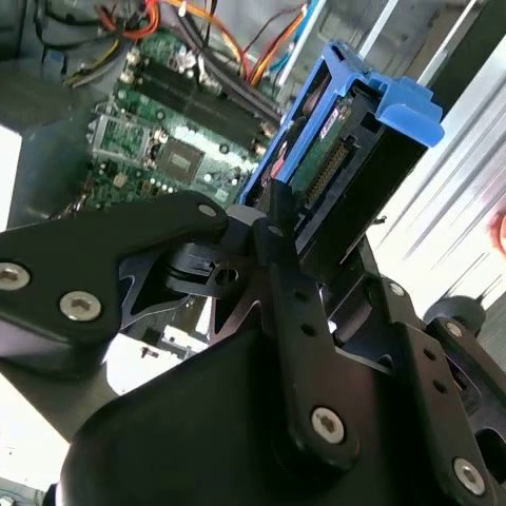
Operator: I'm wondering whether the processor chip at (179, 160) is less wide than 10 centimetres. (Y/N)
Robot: Y
